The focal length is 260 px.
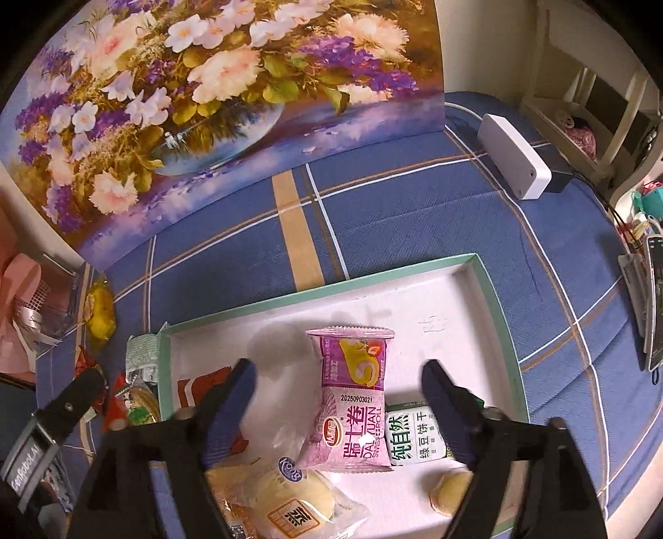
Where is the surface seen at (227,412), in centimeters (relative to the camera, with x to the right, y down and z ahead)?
(-3.7, 4.2, 7.5)

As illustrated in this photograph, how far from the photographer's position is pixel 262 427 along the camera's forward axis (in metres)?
0.185

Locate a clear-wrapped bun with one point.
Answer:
[286, 502]

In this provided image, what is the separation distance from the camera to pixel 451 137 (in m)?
0.269

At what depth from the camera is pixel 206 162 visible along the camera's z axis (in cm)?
24.3

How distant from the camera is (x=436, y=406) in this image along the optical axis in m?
0.082

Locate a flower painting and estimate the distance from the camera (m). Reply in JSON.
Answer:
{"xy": [206, 91], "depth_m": 0.175}

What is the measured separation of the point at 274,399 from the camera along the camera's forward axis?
0.193 meters

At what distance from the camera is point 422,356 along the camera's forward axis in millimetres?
186

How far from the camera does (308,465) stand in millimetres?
131

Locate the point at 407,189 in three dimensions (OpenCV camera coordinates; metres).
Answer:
(0.076, -0.109, 0.246)

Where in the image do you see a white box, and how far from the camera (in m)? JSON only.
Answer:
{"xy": [514, 157], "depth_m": 0.204}

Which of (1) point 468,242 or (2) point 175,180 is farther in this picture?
(2) point 175,180

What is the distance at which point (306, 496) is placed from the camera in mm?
125

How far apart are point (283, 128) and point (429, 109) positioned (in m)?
0.185

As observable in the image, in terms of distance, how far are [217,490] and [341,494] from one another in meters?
0.098

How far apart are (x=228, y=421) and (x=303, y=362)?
0.413ft

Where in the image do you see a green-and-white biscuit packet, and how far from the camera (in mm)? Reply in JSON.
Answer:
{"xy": [414, 431], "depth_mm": 145}

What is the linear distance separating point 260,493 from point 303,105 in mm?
353

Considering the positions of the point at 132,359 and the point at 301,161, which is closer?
the point at 132,359

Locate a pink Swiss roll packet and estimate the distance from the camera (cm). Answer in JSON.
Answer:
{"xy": [352, 394], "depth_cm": 14.7}
